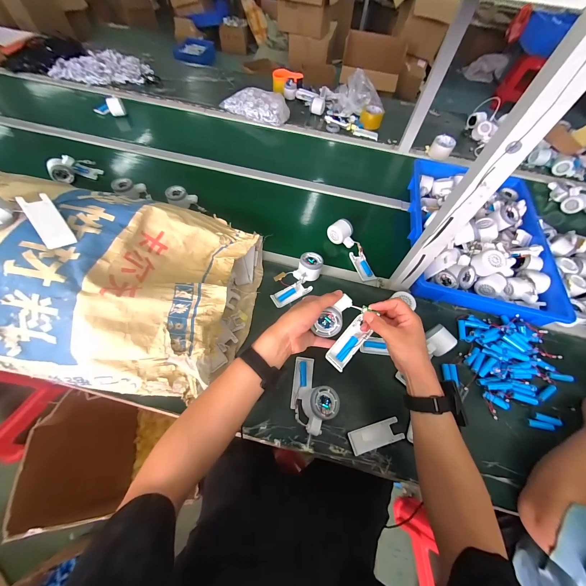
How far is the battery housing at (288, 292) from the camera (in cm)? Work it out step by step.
Opposite edges: (275, 306), (312, 286)
True size ≈ 10.5 cm
Size in pixels = sqrt((312 - 275)^2 + (306 - 286)^2) = 42 px
Focal length ≈ 250 px
Depth = focal length * true size / size in pixels = 250 * 10.5 / 42 = 62.5 cm
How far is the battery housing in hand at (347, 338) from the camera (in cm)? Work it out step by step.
Opposite edges: (365, 311), (327, 360)
True size ≈ 11.1 cm
Size in pixels = sqrt((365 - 327)^2 + (360 - 311)^2) = 62 px
Depth = focal length * true size / size in pixels = 250 * 11.1 / 62 = 44.8 cm
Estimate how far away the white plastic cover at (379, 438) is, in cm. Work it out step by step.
Opposite edges: (352, 451), (403, 433)
True size ≈ 10.4 cm
Size in pixels = sqrt((403 - 352)^2 + (451 - 433)^2) = 54 px
Depth = focal length * true size / size in pixels = 250 * 10.4 / 54 = 48.1 cm
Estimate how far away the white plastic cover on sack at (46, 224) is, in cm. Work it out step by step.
Opposite edges: (21, 197), (56, 248)
True size ≈ 10.0 cm
Size in pixels = sqrt((56 - 21)^2 + (248 - 197)^2) = 62 px
Depth = focal length * true size / size in pixels = 250 * 10.0 / 62 = 40.3 cm
